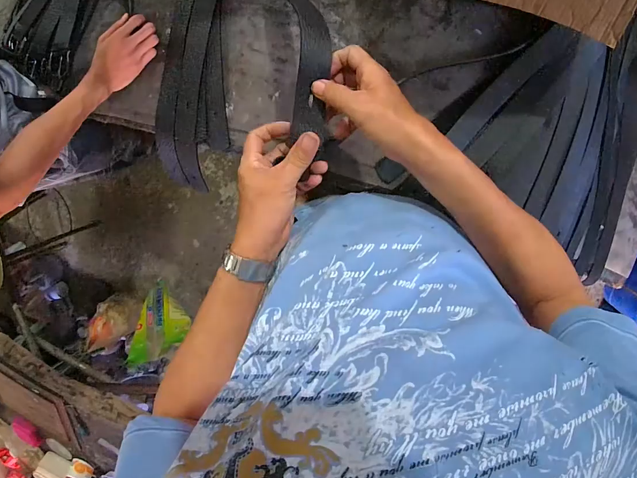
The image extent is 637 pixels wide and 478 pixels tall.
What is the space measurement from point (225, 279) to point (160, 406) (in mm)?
156

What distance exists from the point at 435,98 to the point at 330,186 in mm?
209

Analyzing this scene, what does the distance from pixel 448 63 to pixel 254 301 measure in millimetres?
427

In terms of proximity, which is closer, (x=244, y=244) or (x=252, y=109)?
(x=244, y=244)

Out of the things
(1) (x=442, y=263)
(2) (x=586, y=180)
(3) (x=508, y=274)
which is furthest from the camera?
(2) (x=586, y=180)

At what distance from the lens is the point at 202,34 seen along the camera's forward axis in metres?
0.442

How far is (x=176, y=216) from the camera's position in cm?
136.1

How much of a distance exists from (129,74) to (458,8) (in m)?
0.517

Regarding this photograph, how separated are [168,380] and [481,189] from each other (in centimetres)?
37.3

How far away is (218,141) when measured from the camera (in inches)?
19.71

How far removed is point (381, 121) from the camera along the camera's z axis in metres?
0.308

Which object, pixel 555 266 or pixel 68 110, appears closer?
pixel 555 266

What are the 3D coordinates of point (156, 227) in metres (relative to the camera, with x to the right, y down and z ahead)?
(-0.675, -0.043, 1.374)

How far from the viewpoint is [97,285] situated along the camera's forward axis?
1452mm

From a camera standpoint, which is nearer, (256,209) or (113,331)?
(256,209)

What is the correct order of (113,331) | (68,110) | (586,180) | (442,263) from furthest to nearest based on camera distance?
(113,331)
(586,180)
(68,110)
(442,263)

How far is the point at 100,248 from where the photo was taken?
1404 mm

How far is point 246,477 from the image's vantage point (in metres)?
0.165

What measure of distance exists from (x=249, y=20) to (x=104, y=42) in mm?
235

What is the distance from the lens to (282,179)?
0.351 metres

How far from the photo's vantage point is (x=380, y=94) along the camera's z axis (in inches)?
12.10

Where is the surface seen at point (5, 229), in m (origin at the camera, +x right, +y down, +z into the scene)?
(-1.459, -0.028, 1.172)

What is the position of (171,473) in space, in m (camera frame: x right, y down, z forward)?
(-0.094, 0.156, 0.181)
